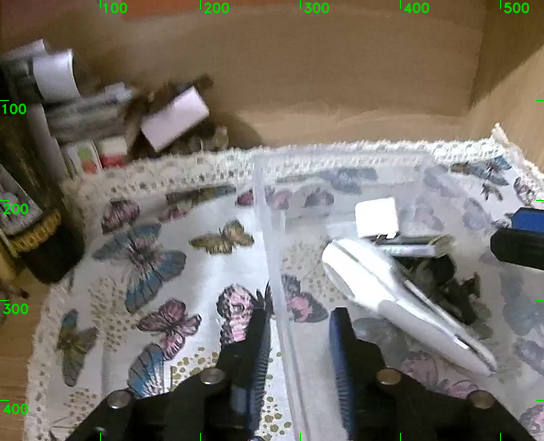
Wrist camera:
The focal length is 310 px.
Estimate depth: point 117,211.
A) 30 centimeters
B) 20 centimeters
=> A)
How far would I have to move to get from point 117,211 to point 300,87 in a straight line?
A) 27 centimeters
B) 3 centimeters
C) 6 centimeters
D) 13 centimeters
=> A)
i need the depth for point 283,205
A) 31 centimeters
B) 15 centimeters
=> A)
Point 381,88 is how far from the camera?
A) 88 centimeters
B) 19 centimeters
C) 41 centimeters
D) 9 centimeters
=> C)
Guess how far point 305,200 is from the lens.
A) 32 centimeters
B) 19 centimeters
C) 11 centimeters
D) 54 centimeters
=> A)
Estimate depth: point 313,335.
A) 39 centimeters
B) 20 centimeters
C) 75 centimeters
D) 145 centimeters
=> B)
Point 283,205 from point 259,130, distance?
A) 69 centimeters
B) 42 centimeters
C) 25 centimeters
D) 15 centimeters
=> D)
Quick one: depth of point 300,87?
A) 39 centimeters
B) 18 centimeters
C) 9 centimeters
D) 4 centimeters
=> A)
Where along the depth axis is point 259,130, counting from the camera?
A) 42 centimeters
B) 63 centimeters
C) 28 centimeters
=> A)
